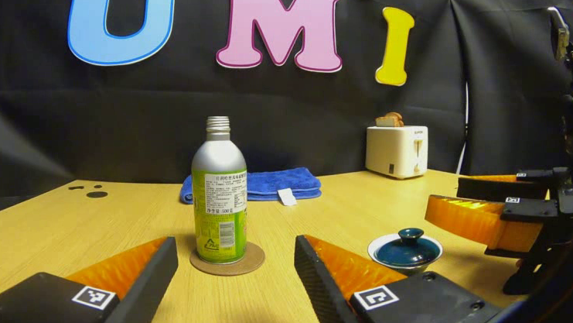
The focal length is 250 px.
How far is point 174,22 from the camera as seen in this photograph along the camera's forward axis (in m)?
0.482

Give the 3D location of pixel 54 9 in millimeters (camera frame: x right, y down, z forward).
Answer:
(-630, -461, 322)

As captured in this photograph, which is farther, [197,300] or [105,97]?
[105,97]

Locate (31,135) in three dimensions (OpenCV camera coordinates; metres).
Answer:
(-0.710, -0.044, 0.415)

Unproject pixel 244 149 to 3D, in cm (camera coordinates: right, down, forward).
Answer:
(-11.2, -3.7, 65.6)

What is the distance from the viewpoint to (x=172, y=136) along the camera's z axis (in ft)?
1.887

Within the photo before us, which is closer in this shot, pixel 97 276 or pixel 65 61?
pixel 97 276

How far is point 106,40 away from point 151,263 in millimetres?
637

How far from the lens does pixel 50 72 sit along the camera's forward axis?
0.391 metres

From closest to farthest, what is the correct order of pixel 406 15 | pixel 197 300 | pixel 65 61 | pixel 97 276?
pixel 97 276 < pixel 197 300 < pixel 65 61 < pixel 406 15

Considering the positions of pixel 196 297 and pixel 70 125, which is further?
pixel 70 125

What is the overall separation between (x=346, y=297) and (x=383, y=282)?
0.020m

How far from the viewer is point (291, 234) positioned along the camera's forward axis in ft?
1.245

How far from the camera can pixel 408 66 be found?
0.723 meters

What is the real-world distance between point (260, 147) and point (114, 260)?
589 millimetres

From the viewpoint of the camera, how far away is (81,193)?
44.2cm

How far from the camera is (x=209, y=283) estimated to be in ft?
0.802

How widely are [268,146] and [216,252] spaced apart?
1.438ft

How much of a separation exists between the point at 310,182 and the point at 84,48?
701mm

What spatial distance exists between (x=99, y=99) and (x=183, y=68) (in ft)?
0.806

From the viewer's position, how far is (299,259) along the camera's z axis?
135mm

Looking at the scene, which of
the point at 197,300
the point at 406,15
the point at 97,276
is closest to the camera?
the point at 97,276

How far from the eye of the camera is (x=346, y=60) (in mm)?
671
